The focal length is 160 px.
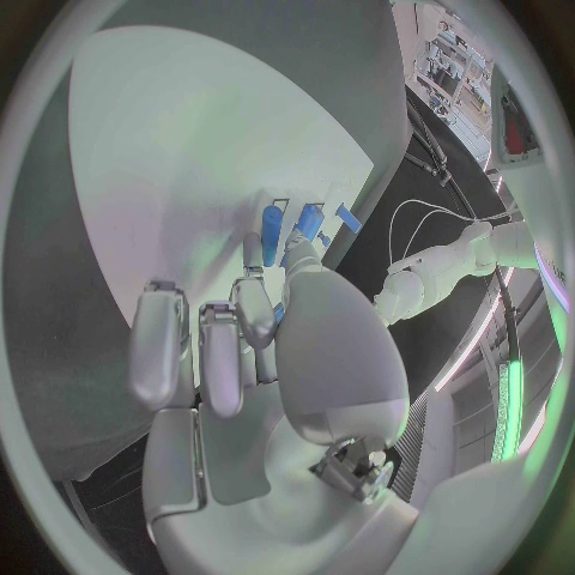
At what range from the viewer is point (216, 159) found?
0.243 ft

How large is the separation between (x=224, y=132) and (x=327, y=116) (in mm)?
96

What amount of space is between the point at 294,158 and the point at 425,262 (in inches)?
13.99

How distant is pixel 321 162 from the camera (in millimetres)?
144

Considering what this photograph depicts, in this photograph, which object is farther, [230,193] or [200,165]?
[230,193]

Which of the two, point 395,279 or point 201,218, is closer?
point 201,218

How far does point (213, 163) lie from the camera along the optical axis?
0.245ft

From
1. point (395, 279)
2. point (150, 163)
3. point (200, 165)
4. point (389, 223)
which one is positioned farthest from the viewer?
point (389, 223)

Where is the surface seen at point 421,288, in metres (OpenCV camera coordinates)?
(0.299, 0.002, 0.272)

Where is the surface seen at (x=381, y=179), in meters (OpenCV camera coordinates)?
(0.297, -0.257, 0.388)

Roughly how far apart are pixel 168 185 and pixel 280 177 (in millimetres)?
85

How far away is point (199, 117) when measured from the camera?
0.175 ft

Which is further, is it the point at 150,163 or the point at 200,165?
the point at 200,165

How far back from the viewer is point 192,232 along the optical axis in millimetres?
92

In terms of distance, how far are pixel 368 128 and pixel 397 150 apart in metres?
0.317

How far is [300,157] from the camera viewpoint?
119mm

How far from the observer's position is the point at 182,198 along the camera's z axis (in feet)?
0.241

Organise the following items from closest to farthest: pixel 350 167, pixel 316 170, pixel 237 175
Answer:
pixel 237 175
pixel 316 170
pixel 350 167

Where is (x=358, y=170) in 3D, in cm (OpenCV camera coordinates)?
(12.7, -15.4, 22.5)

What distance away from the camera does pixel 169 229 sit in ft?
0.256

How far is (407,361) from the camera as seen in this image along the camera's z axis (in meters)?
0.759

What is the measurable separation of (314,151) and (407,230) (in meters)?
0.699

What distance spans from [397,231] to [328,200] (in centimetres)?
61.0
